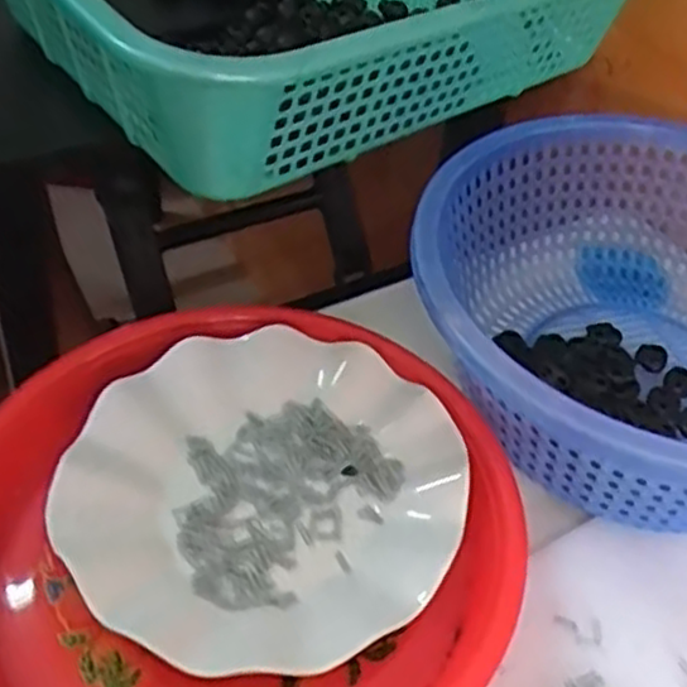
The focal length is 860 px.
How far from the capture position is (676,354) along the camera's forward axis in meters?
0.530

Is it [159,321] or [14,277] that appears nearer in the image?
[159,321]

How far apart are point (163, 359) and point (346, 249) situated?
0.945 feet

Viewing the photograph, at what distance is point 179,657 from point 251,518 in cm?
7.9

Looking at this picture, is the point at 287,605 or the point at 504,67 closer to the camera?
the point at 287,605

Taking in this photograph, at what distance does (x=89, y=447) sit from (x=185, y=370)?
0.066m

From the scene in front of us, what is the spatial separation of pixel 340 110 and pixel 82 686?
0.278 metres

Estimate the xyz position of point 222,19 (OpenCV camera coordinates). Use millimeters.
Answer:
(-76, -204, 534)

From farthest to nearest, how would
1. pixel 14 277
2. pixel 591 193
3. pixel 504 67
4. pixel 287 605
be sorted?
pixel 14 277, pixel 591 193, pixel 504 67, pixel 287 605

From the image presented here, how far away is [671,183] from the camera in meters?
0.546

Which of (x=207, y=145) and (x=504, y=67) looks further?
(x=504, y=67)

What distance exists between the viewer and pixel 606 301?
57.0 centimetres

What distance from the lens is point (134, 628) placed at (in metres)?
0.371

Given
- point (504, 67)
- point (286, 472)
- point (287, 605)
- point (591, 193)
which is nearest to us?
point (287, 605)

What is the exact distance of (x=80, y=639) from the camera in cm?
38.6

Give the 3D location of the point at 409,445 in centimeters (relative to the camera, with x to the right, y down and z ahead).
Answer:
(3.4, 5.2, 44.9)

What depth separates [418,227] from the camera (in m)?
0.448

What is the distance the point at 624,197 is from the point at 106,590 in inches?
15.34

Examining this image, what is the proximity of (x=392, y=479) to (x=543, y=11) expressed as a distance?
0.901ft

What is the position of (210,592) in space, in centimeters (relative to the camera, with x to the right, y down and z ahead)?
(-5.7, 10.7, 39.3)

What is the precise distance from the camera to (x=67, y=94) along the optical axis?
69.4cm

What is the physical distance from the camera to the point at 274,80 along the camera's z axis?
364mm

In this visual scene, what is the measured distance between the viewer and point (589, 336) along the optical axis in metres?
0.535
